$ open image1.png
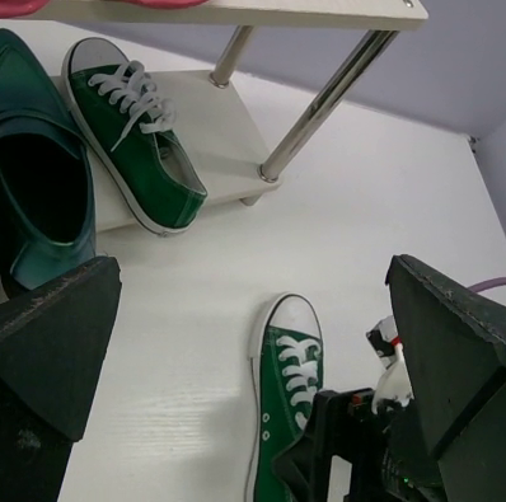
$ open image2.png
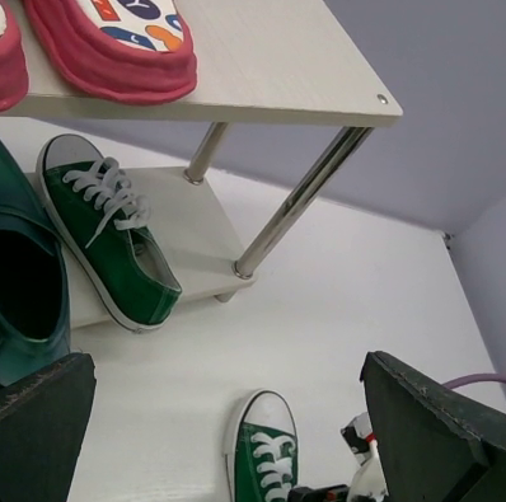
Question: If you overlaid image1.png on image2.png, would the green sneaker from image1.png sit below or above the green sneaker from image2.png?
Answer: above

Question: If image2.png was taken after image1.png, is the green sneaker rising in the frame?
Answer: no

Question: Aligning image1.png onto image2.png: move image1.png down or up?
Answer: down

